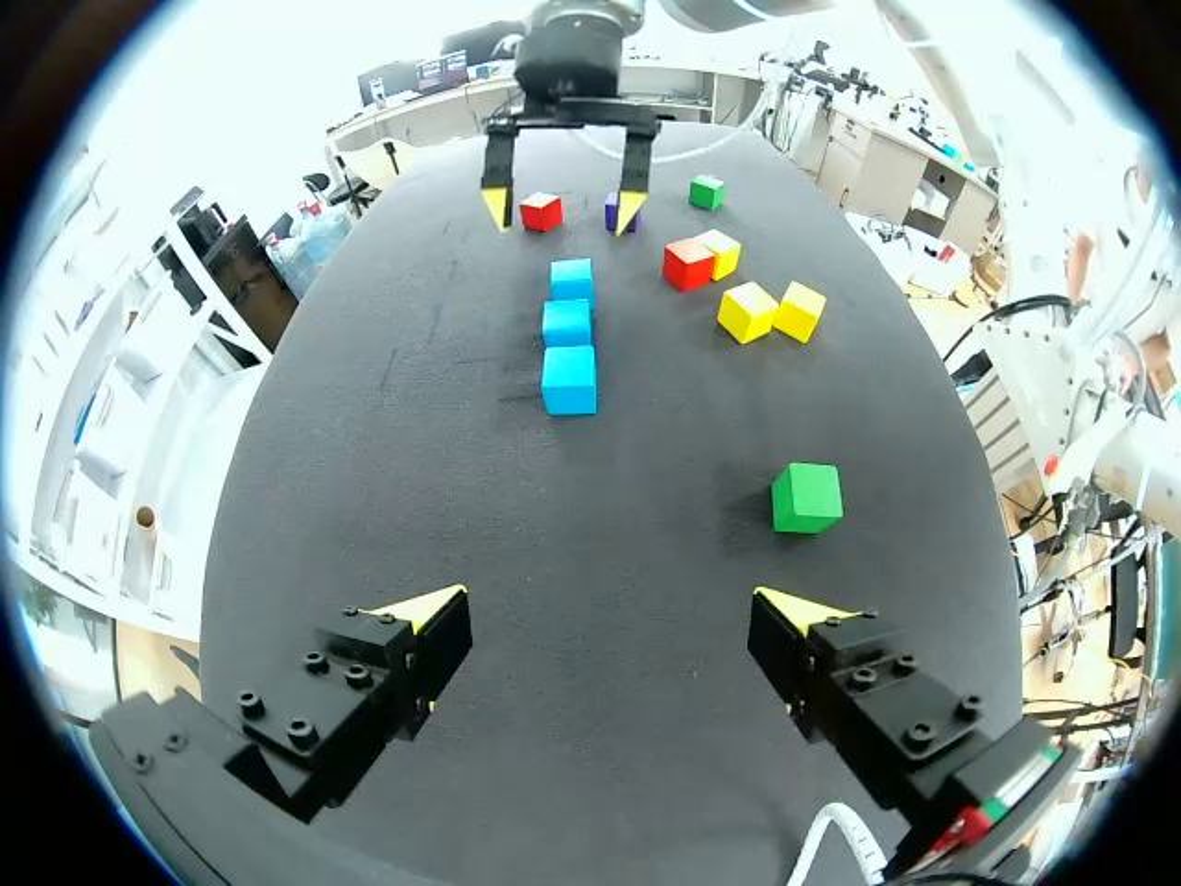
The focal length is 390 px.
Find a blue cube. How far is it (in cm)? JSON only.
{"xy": [567, 368], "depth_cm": 22.3}
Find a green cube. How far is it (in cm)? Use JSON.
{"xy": [805, 493], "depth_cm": 18.4}
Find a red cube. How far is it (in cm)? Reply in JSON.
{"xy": [687, 259], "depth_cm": 27.3}
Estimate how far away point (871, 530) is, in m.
0.201
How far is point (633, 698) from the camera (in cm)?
16.8
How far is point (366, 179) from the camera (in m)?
1.324
